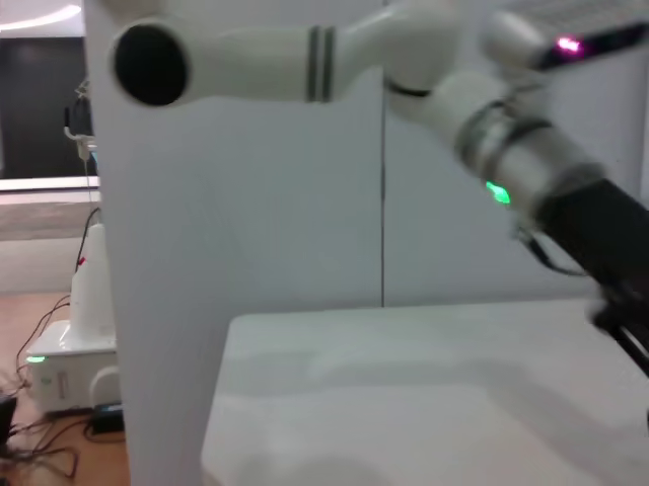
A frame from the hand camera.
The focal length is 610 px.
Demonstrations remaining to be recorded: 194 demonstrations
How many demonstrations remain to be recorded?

194 demonstrations

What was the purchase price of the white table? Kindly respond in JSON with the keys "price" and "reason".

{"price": null, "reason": "The purchase price cannot be determined from the photograph."}

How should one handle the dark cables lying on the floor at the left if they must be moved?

They should be lifted gently and untangled without pulling on their connections.

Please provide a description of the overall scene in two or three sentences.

A white robotic arm with dark bands and a glowing green light extends across the view above an empty white surface. Pale panels stand behind it, and a device with a pink light is visible at the upper right. At the left, beyond the panels, there is a white apparatus on a box-shaped base with dark cables on a brownish floor.

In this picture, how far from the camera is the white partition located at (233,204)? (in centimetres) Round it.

Around 86 cm.

